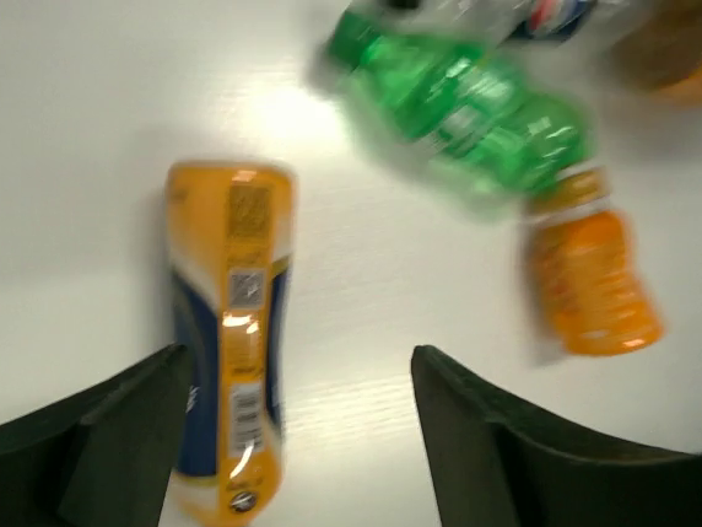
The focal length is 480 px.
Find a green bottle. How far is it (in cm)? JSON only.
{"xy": [458, 101], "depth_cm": 24.9}
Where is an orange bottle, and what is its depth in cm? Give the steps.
Pixel: (598, 307)
Edge pixels: (556, 190), (616, 354)
Span in pixels = √((616 - 556)² + (354 - 190)²) = 175 px
True span ≈ 10.9 cm
Depth = focal length · true span / span in pixels = 480 · 10.9 / 175 = 29.9 cm
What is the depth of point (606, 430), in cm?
37.1
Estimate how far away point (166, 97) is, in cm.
26.4
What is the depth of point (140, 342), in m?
0.274
